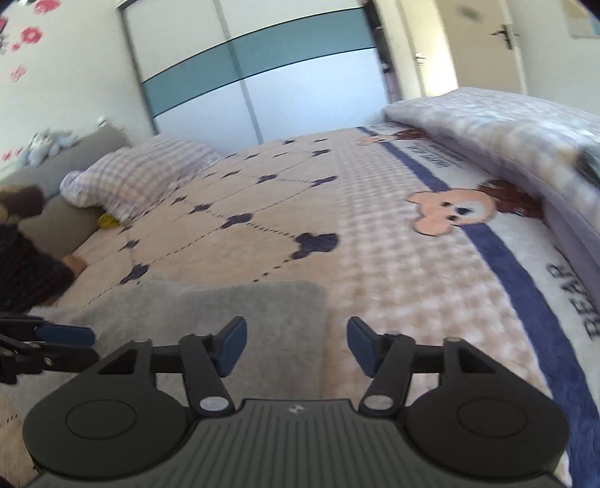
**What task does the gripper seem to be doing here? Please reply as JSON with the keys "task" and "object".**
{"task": "handling or folding a cloth on a bed", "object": "grey cloth"}

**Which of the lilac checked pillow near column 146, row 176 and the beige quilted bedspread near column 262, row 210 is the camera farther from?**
lilac checked pillow

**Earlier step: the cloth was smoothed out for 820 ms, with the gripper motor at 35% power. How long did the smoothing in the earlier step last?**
820 ms

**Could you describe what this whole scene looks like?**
This is a bedroom seen from just above a bed, with a black gripper in the foreground over a soft grey cloth. The bed has a beige patterned cover with cartoon bears and a dark blue stripe, along with a checked pillow and folded bedding. A wardrobe with a teal band and a door are in the background.

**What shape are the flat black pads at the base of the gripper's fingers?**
They are round, like discs.

